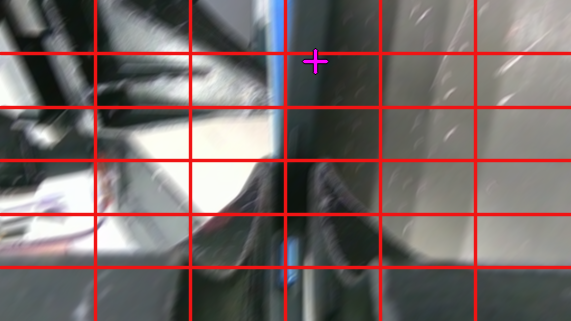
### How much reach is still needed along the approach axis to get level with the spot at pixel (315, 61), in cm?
About 1.0 cm, forward only.

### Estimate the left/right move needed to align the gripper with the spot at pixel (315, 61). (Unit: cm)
Probably 0.6 cm to the right.

